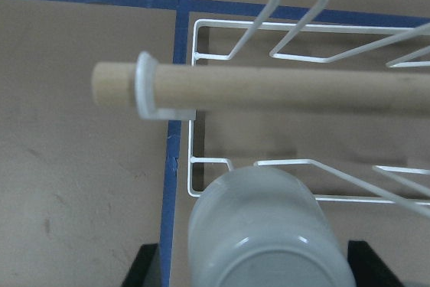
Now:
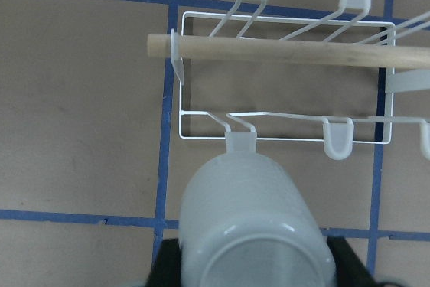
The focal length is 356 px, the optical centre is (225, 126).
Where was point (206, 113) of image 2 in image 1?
[226, 161]
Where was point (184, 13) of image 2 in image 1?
[197, 21]
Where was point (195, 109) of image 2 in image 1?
[211, 156]
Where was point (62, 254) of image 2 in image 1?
out of view
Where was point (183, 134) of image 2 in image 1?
[194, 188]
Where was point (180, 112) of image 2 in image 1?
[190, 160]
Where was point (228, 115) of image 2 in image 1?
[256, 164]
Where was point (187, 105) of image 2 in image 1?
[200, 148]
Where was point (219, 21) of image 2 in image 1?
[244, 31]
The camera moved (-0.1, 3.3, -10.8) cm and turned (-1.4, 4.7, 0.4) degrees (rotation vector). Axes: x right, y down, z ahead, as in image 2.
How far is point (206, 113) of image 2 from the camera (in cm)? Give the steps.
Match in image 1: (226, 161)
Lens distortion: small
With the camera's turn undone = (226, 161) rotated by (1.4, -4.7, -0.4) degrees = (197, 152)
Shift in y = 152 - 113 = 39 px
Pixels from centre = 152 - 126 = 26 px
Depth = (focal length * move down - pixels from centre * move ahead) / shift = (356 * 3.3 - 26 * (-10.8)) / 39 = (1174.8 - (-280.8)) / 39 = 1455.6 / 39 = 37.3 cm
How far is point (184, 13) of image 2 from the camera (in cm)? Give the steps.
Match in image 1: (197, 21)
Lens distortion: small
With the camera's turn undone = (197, 21) rotated by (1.4, -4.7, -0.4) degrees = (166, 11)
Shift in x = 166 - 184 = -18 px
Pixels from centre = 166 - 225 = -59 px
Depth = (focal length * move right - pixels from centre * move ahead) / shift = (356 * (-0.1) - (-59) * (-10.8)) / (-18) = (-35.6 - 637.2) / (-18) = -672.8 / (-18) = 37.4 cm
